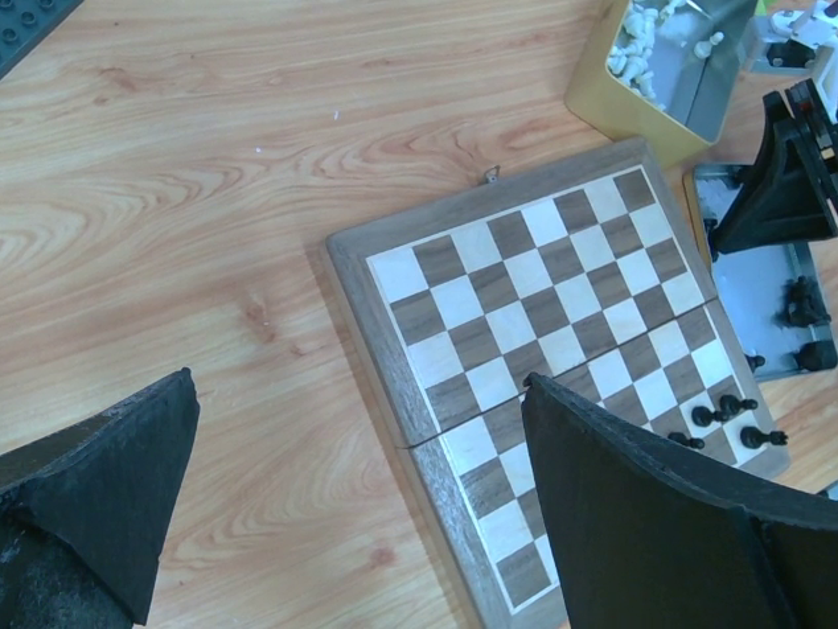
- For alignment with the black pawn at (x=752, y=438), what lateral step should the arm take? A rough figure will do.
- Probably 29 centimetres to the right.
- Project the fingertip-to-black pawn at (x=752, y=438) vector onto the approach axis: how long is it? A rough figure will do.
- 12 centimetres ahead.
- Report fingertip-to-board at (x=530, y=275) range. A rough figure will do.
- About 28 centimetres straight-line.
